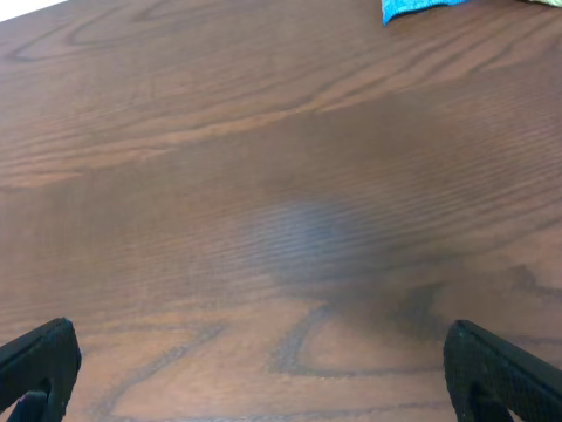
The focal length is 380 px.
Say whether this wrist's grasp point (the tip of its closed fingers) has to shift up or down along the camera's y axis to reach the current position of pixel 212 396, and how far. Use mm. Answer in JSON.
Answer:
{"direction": "down", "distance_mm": 94}

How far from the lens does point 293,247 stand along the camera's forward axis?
11.90 inches

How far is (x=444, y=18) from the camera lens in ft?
1.29

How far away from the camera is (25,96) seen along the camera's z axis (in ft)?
1.48

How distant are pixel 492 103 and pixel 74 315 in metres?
0.40

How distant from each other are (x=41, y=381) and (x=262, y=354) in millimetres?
204

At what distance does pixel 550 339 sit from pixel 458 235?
0.08 meters

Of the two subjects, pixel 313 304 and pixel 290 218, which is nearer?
pixel 313 304

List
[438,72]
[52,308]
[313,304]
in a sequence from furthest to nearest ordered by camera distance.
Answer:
[438,72] > [52,308] > [313,304]

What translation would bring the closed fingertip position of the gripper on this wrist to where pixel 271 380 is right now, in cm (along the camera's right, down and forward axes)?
(0.0, 8.1, 16.4)

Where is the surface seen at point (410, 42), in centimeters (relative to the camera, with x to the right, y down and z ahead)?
(12.8, -16.8, 38.6)

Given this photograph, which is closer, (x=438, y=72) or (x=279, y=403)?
(x=279, y=403)

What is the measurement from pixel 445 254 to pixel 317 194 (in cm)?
10.7

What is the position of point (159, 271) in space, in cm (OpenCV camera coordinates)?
(-10.1, 5.0, 31.0)

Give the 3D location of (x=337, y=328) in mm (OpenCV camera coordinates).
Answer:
(39, 82, 269)

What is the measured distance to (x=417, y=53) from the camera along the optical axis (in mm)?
378

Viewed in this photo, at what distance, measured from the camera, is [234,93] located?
0.39 meters

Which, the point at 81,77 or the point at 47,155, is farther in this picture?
the point at 81,77

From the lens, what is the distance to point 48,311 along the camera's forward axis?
0.31m

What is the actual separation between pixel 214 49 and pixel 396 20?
199mm

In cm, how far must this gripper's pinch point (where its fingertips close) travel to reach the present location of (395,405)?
18.8

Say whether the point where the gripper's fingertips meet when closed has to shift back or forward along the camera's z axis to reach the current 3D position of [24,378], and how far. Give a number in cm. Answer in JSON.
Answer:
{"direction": "back", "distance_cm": 2.2}

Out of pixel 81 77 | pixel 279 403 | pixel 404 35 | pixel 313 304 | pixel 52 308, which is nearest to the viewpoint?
pixel 279 403

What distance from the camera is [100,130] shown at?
1.315 ft

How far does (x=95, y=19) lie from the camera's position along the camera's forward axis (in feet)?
1.66

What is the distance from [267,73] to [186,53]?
111 millimetres

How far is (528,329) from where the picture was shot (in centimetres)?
25.2
